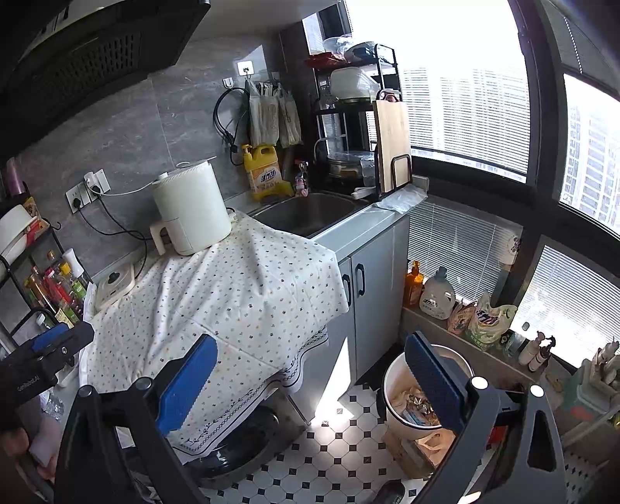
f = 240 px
**Question:** Quick one: depth of the spot at <148, 389>? Tell me briefly.
**Answer:** The camera is 0.062 m from the spot at <148, 389>.

**Question:** which one closer to camera, the white trash bin at <403, 403> or the spot at <288, 87>? Tell me briefly.
**Answer:** Going with the white trash bin at <403, 403>.

**Question:** Is the spot at <141, 170> more remote from the camera than the spot at <272, 142>?
**Answer:** no

**Question:** Tell which is farther away: the spot at <416, 370> or the spot at <419, 416>. Tell me briefly.
**Answer:** The more distant is the spot at <419, 416>.

**Question:** How far is the spot at <193, 210> from where the picture was taken? Tell me briefly.
**Answer:** The camera is 0.623 m from the spot at <193, 210>.

**Question:** Compute the norm of the vector from the white trash bin at <403, 403> to the spot at <416, 370>. Tell me briefly.
**Answer:** I'd say 0.716 m.

